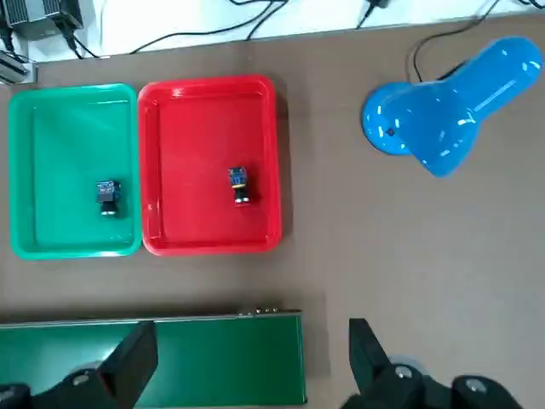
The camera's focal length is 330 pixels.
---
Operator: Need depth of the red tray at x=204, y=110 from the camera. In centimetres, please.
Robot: 65.1cm.
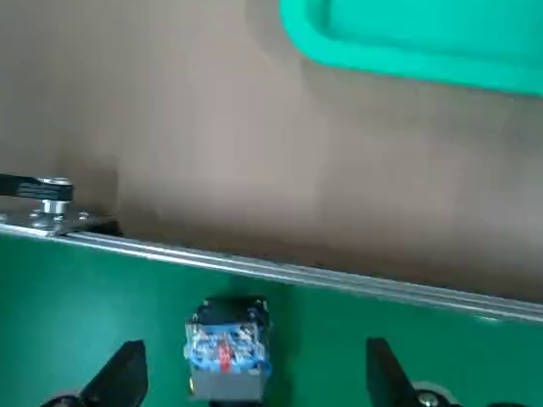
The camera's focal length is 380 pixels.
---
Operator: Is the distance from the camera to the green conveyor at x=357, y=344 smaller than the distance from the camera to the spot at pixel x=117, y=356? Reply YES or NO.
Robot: NO.
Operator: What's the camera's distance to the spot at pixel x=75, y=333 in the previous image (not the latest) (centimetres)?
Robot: 58.5cm.
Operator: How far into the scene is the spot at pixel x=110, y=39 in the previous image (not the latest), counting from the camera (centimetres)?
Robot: 67.1cm.
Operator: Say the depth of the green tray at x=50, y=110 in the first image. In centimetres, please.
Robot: 66.9cm.
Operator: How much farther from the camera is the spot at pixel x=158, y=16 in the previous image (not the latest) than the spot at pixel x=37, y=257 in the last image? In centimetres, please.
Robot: 45.4cm.
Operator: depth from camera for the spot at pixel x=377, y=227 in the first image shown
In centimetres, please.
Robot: 62.8cm.
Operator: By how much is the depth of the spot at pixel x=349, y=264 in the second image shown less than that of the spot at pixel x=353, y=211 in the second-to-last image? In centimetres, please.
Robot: 37.0cm.
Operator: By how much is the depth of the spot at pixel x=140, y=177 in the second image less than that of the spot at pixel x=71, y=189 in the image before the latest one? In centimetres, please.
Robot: 39.1cm.
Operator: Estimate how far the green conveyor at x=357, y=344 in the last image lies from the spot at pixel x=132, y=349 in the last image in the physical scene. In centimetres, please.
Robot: 11.8cm.
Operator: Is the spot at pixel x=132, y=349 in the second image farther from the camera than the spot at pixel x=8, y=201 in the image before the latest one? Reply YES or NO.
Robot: NO.
